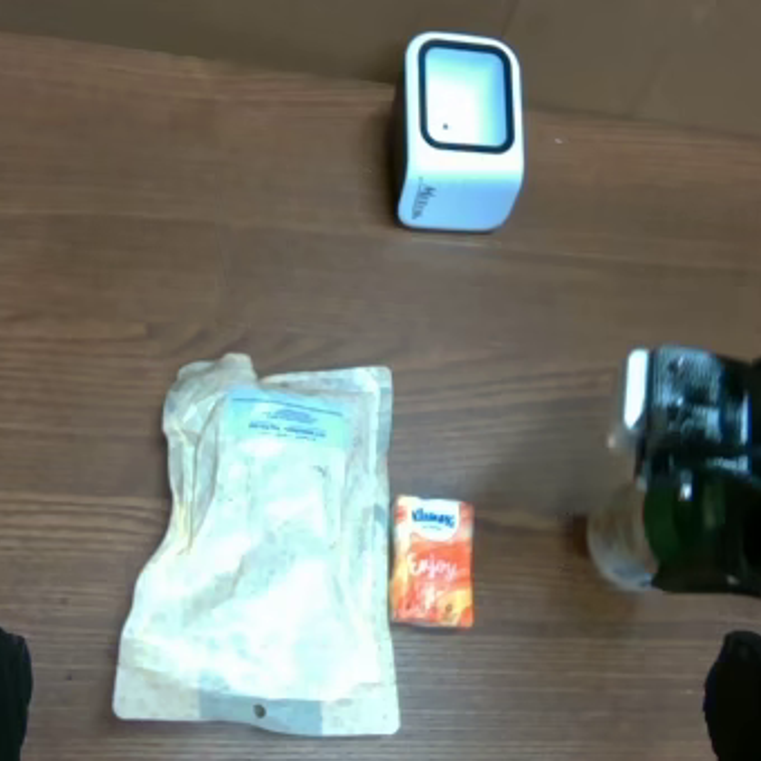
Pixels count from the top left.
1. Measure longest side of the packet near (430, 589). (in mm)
74 millimetres
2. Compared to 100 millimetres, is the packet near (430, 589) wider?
nope
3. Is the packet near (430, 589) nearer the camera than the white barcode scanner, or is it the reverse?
the packet
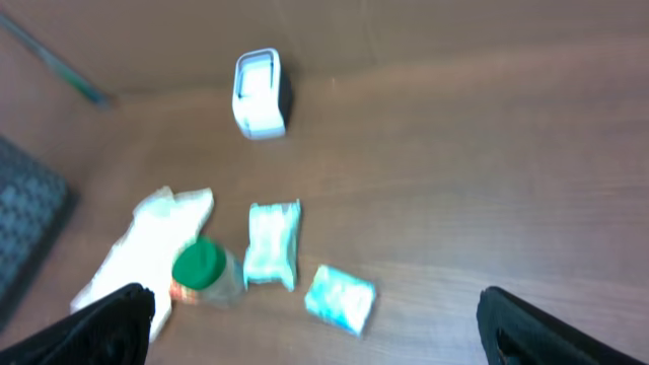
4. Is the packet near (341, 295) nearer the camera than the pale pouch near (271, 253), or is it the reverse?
the packet
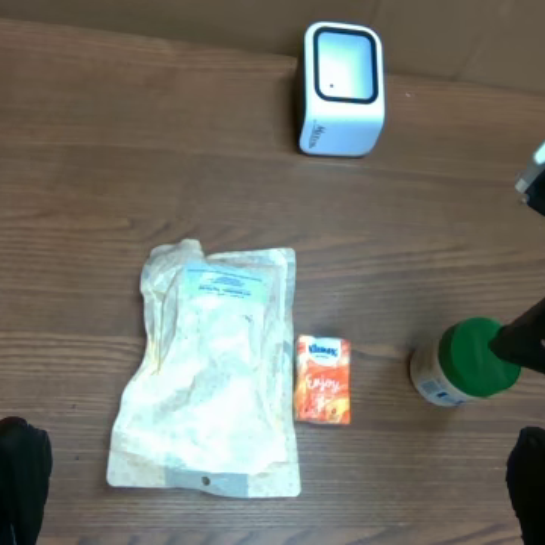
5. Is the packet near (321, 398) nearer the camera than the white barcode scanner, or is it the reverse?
the packet
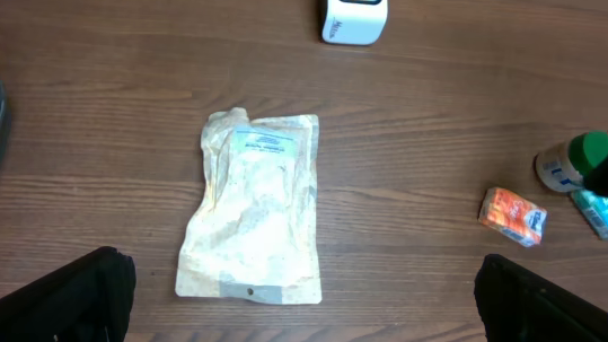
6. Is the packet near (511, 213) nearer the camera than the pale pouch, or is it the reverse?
the pale pouch
